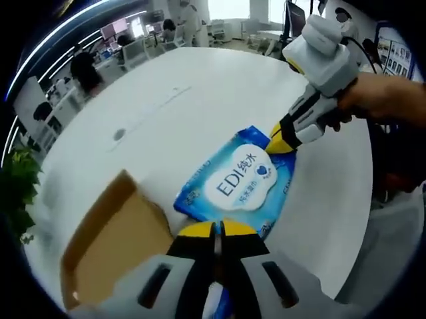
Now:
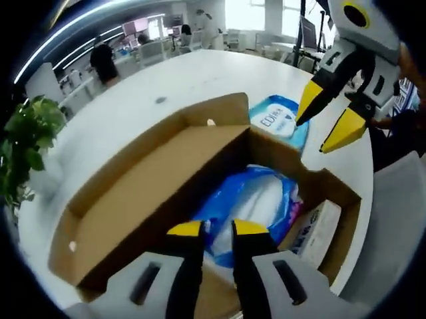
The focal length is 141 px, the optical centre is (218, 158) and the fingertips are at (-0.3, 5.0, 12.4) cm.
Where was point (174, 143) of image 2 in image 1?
[125, 210]
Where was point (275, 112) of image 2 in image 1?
[244, 163]
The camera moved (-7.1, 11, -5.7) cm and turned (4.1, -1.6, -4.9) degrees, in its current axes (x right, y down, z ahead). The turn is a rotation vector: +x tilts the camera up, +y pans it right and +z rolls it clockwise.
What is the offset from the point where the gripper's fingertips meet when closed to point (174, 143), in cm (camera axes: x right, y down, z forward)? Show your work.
Match in image 1: (125, 210)
Lens distortion: too large to triangulate
Estimated depth ≈ 21.5 cm
Right of the camera ≈ -6.9 cm
Down from the camera ≈ -2.4 cm
Offset = (right, down, depth) − fingertips = (-6.9, -2.4, 21.5) − (-0.3, 5.0, 12.4) = (-6.6, -7.4, 9.1) cm
Is that point where the fingertips would close? no
